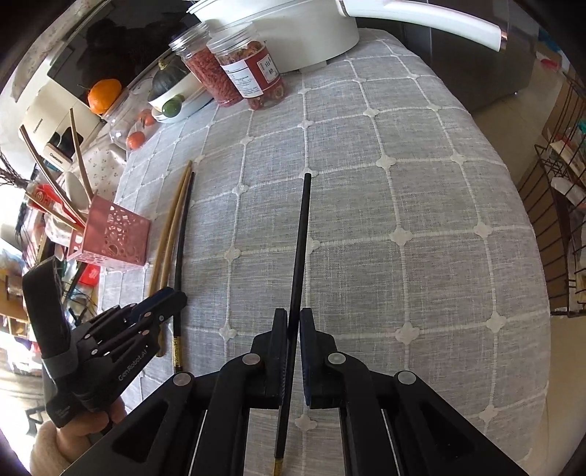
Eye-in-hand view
(1) please estimate depth for the pink holder at (113, 238)
Give it in inches. Roughly is fine. Tell me briefly.
Solution: The pink holder at (113, 238) sits about 8 in away.
(2) Estimate how far from the lens point (455, 289) is. Give it in inches. Roughly is fine. Tell me briefly.
Solution: That's 5 in.
(3) Pick the nearer of the wooden chopsticks at (170, 238) and point (332, 446). Tell me briefly.
Solution: I'd say point (332, 446).
(4) Has point (351, 157) got more than 4 in of space between it and the camera? (Y/N)
Solution: Y
(5) Where along the depth axis is point (253, 416), counting from the camera? Give it in inches. Roughly is fine. Tell me briefly.
Solution: Maybe 6 in.
(6) Identify whichever of point (353, 244) and point (417, 328) lies farther from the camera. Tell me briefly.
Solution: Point (353, 244) is further away.
(7) Could you estimate how far point (394, 220) is from the camera? Give it in inches. Roughly is fine. Tell me briefly.
Solution: Estimated at 6 in.
